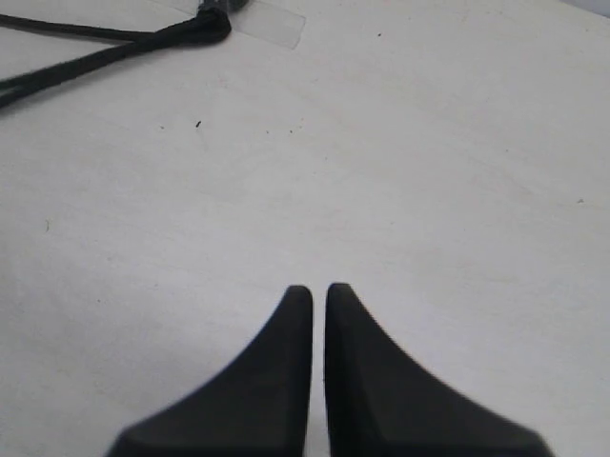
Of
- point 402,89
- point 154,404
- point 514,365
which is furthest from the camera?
point 402,89

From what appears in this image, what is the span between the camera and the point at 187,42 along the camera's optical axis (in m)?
0.335

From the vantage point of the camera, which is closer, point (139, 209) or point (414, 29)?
point (139, 209)

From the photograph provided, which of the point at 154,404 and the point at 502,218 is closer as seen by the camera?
the point at 154,404

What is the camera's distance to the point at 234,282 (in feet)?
0.925

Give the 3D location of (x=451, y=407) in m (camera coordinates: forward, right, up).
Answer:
(0.063, 0.020, -0.027)

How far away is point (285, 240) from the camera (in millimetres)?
293

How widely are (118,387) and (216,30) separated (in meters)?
0.240

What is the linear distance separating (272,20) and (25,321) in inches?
10.09

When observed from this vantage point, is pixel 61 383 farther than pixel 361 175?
No

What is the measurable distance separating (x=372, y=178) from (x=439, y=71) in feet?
0.334

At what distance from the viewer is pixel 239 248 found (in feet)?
0.948

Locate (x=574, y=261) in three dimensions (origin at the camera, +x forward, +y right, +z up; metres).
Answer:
(0.302, 0.172, -0.033)

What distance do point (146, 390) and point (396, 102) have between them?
0.244 m

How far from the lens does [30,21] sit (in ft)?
1.087

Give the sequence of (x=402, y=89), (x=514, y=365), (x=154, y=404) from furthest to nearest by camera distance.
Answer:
(x=402, y=89), (x=514, y=365), (x=154, y=404)

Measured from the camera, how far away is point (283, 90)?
330 millimetres

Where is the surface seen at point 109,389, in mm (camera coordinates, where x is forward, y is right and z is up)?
(258, -106, -98)

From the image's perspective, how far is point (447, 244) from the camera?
0.984ft

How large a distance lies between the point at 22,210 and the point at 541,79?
36.4 centimetres

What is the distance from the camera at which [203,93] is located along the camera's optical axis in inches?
12.78

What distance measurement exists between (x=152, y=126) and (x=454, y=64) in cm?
22.0

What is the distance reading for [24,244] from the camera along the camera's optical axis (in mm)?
281
